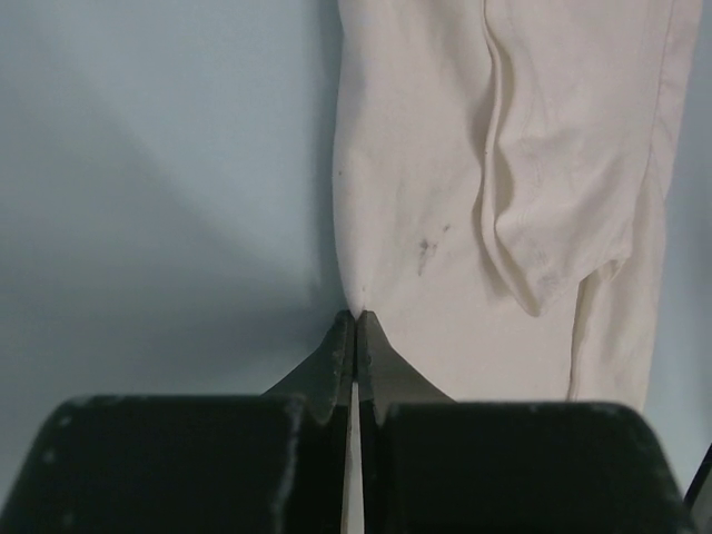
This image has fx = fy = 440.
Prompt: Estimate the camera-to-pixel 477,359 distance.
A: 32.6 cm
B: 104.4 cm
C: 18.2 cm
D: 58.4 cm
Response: C

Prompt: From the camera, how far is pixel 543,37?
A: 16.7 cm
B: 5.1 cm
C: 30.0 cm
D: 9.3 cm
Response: A

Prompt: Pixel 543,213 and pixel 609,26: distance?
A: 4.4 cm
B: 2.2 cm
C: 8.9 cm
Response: C

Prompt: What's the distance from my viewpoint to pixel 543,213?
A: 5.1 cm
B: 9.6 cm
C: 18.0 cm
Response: C

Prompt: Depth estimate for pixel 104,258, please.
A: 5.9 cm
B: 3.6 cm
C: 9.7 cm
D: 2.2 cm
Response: C

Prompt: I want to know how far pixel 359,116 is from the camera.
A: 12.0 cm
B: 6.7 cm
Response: A

